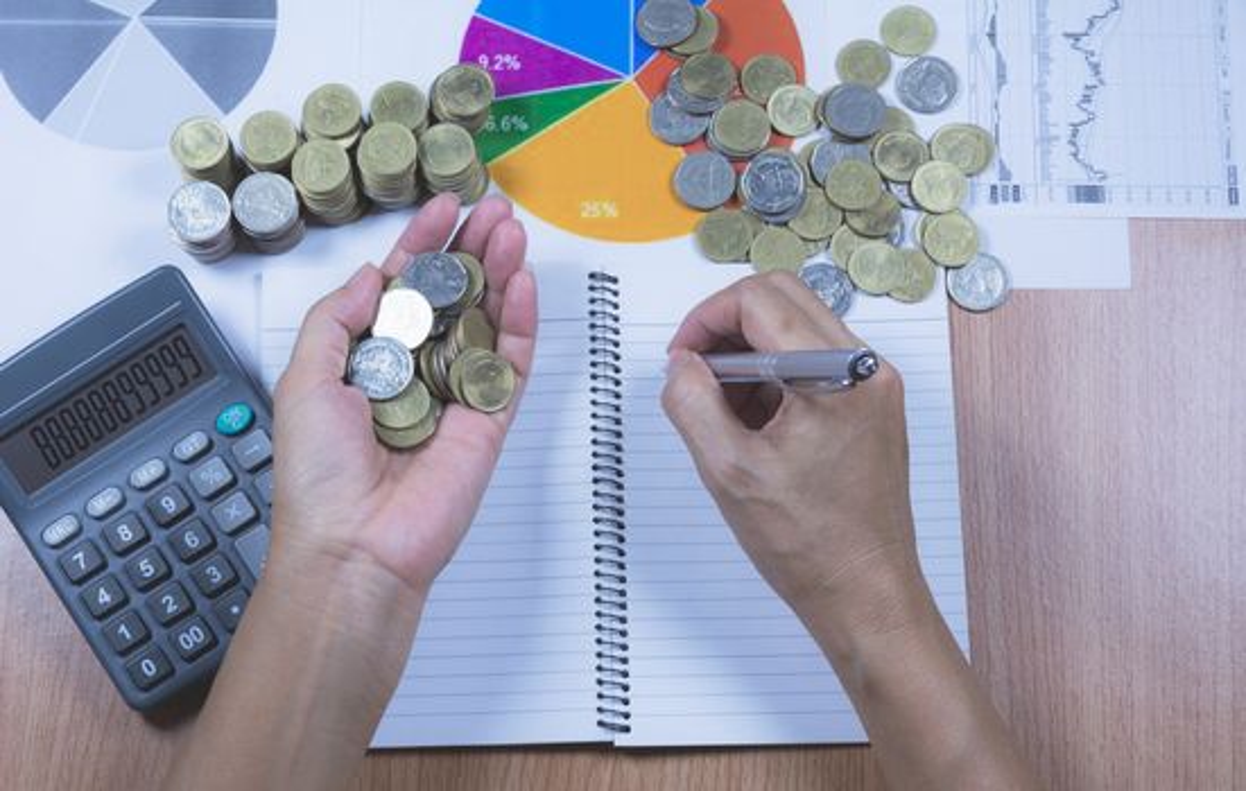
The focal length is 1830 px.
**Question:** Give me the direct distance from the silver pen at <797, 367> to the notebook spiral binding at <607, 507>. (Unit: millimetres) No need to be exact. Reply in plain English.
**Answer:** Somewhere around 136 millimeters.

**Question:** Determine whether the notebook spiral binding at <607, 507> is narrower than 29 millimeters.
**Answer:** yes

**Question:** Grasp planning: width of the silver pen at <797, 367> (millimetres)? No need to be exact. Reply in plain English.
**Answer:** Maybe 12 millimeters.

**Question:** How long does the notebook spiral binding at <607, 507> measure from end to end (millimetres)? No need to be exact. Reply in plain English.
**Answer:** Approximately 201 millimeters.

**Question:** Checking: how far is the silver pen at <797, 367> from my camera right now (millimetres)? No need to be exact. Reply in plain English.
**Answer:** Somewhere near 707 millimeters.

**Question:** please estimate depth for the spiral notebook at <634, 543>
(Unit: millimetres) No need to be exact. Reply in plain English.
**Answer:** I'd estimate 803 millimeters.

